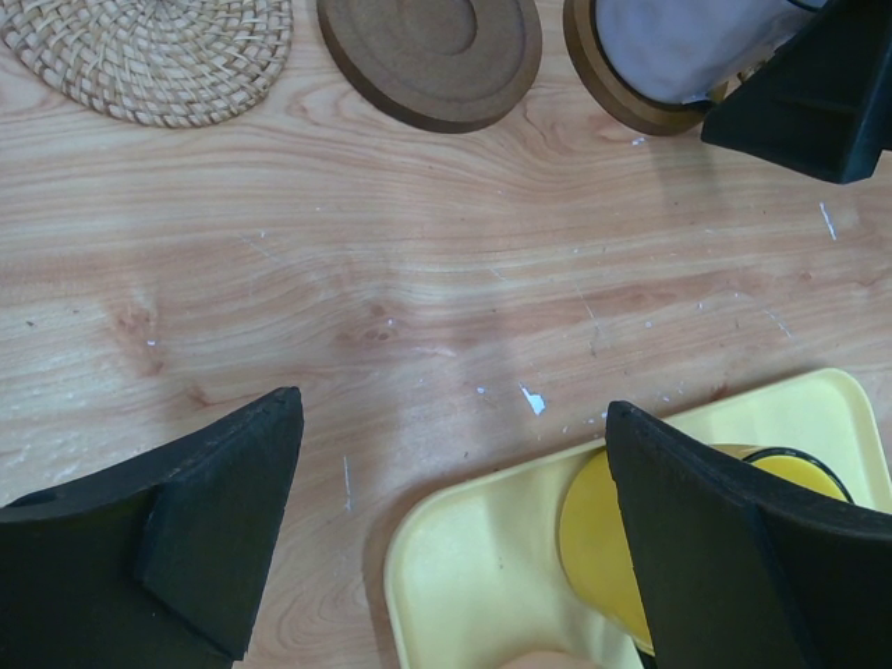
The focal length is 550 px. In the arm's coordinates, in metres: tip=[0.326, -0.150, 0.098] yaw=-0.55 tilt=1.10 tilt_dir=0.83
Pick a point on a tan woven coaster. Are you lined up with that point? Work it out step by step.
Tan woven coaster: at (169, 63)
Going straight down, the gripper lands at: (379, 419)
Error right in the image ≈ -0.095 m
Error up in the image ≈ 0.133 m
Image right, in the arm's axes = (cos(yaw), sin(yaw)) = (cos(-0.55), sin(-0.55)) = (0.853, -0.523)
Image up, in the arm's axes = (-sin(yaw), cos(yaw)) = (0.523, 0.853)
Move = error right × image right + error up × image up = -0.095 × (0.853, -0.523) + 0.133 × (0.523, 0.853) = (-0.011, 0.163) m
Goal = tip + move = (0.326, -0.150) + (-0.011, 0.163) = (0.315, 0.013) m
Length of the move = √((-0.011)² + 0.163²) = 0.163 m
Lined up (within 0.02 m)? 0.163 ≥ 0.02, so no
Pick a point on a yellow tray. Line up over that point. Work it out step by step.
Yellow tray: at (478, 593)
Going straight down, the gripper lands at: (379, 419)
Error right in the image ≈ 0.048 m
Error up in the image ≈ -0.072 m
Image right, in the arm's axes = (cos(yaw), sin(yaw)) = (cos(-0.55), sin(-0.55)) = (0.853, -0.523)
Image up, in the arm's axes = (-sin(yaw), cos(yaw)) = (0.523, 0.853)
Move = error right × image right + error up × image up = 0.048 × (0.853, -0.523) + (-0.072) × (0.523, 0.853) = (0.003, -0.087) m
Goal = tip + move = (0.326, -0.150) + (0.003, -0.087) = (0.329, -0.237) m
Length of the move = √(0.003² + (-0.087)²) = 0.087 m
Lined up already (within 0.02 m)? 0.087 ≥ 0.02, so no
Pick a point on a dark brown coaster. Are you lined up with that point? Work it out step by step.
Dark brown coaster: at (443, 66)
Going straight down, the gripper lands at: (379, 419)
Error right in the image ≈ 0.018 m
Error up in the image ≈ 0.162 m
Image right, in the arm's axes = (cos(yaw), sin(yaw)) = (cos(-0.55), sin(-0.55)) = (0.853, -0.523)
Image up, in the arm's axes = (-sin(yaw), cos(yaw)) = (0.523, 0.853)
Move = error right × image right + error up × image up = 0.018 × (0.853, -0.523) + 0.162 × (0.523, 0.853) = (0.100, 0.129) m
Goal = tip + move = (0.326, -0.150) + (0.100, 0.129) = (0.426, -0.021) m
Length of the move = √(0.100² + 0.129²) = 0.163 m
Lined up (within 0.02 m)? 0.163 ≥ 0.02, so no
